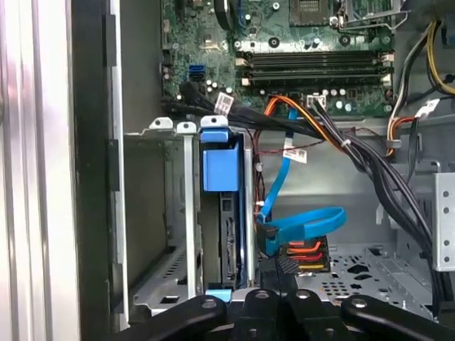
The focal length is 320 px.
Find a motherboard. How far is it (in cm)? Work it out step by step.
Pixel: (262, 23)
Edges: (162, 33), (392, 33)
Span in pixels = 392 − 162 = 230 px
Real span ≈ 24.4 cm
Depth = focal length × real span ÷ span in pixels = 320 × 24.4 ÷ 230 = 33.9 cm
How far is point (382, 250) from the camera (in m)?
0.353
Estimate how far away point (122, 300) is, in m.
0.200
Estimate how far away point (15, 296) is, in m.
0.373
